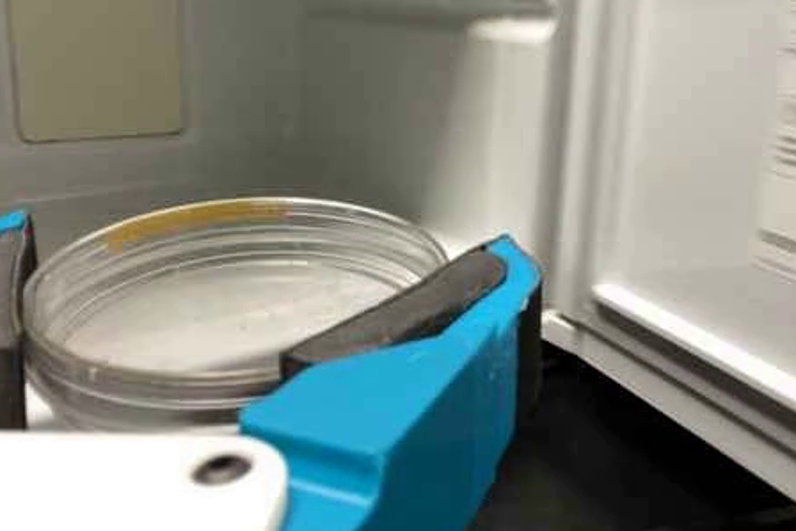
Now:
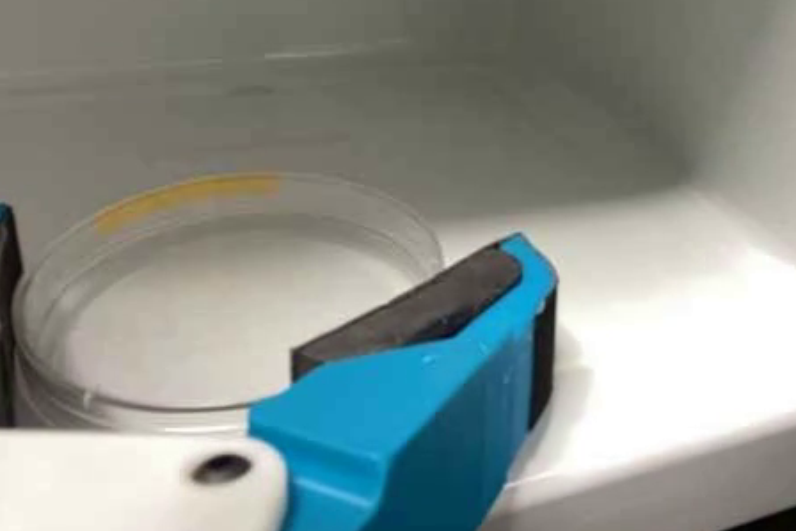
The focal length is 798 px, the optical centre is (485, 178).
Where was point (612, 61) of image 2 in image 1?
[370, 174]
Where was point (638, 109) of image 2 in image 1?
[390, 199]
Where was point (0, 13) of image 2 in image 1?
out of view
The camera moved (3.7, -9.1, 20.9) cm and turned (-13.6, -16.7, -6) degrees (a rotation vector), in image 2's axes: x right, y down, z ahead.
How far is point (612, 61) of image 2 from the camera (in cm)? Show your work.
In image 1: (370, 174)
Lens distortion: small
With the camera's turn undone = (370, 174) rotated by (13.6, 16.7, 6) degrees = (616, -20)
Shift in y = -20 − 61 = -81 px
Pixels from centre = -20 − 178 = -198 px
Depth = (focal length × move down − pixels from centre × move ahead) ÷ shift = (798 × (-9.1) − (-198) × 20.9) ÷ (-81) = (-7261.8 − (-4138.2)) ÷ (-81) = -3123.6 ÷ (-81) = 38.6 cm
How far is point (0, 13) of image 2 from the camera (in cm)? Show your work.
In image 1: out of view, so can't triangulate
Depth by eye ≈ 37.7 cm
